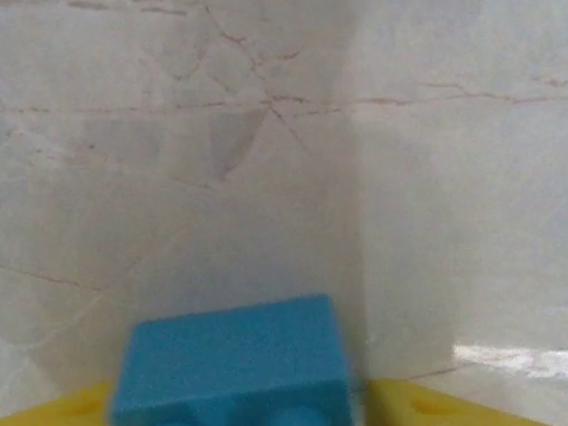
[request] Estimate depth: the blue brick at pixel (x=233, y=408). Reply in plain English.
[reply] The camera is 2.7 inches from the blue brick at pixel (x=233, y=408).
[request] What is the direct line distance between the blue brick at pixel (x=233, y=408) and point (x=243, y=13)? Reply in plain English.
[reply] Close to 1.9 inches.
[request] Of the two, point (x=100, y=359) and point (x=243, y=13), which one is farther back? Reply in plain English.
[reply] That's point (x=100, y=359).
[request] Tell me the distance from the viewpoint to point (x=94, y=280). Reply in plain English.
[reply] 3.2 inches or so.
[request] From this vantage point, how far off is point (x=473, y=210)? Reply in plain English.
[reply] That's 3.2 inches.
[request] does point (x=564, y=327) sit further than 2.2 inches away from the lens
[reply] Yep.
